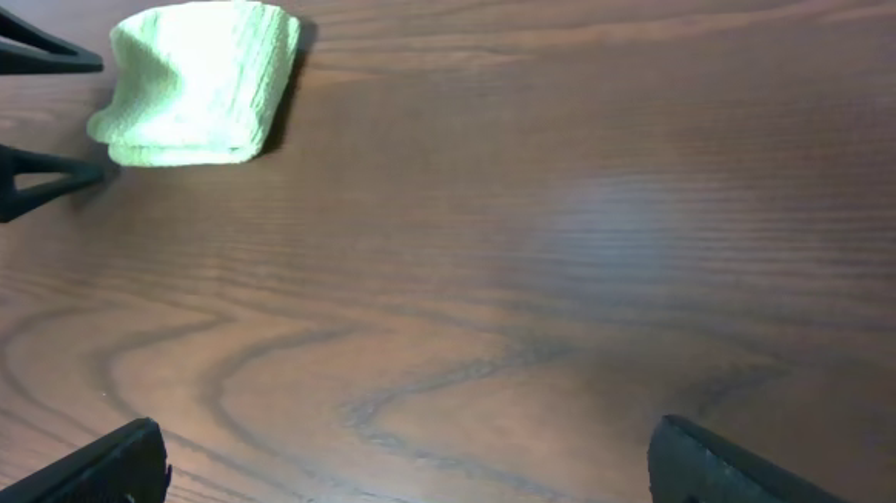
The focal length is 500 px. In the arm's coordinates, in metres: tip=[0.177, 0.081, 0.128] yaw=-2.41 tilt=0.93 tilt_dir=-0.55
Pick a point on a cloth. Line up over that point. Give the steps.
Cloth: pixel (203, 53)
Where the gripper would land: (513, 490)
Error right in the picture ≈ -0.187 m
Error up in the picture ≈ 0.287 m
Picture right, in the arm's axes = (cos(yaw), sin(yaw)) = (cos(-2.41), sin(-2.41)) = (-0.744, -0.668)
Picture up, in the arm's axes = (-sin(yaw), cos(yaw)) = (0.668, -0.744)
Move = error right · picture right + error up · picture up = -0.187 · (-0.744, -0.668) + 0.287 · (0.668, -0.744) = (0.331, -0.089) m
New position = tip + move = (0.177, 0.081) + (0.331, -0.089) = (0.508, -0.008) m
Distance to move = √(0.331² + (-0.089)²) = 0.343 m
Lined up already (within 0.02 m)? 0.343 ≥ 0.02, so no
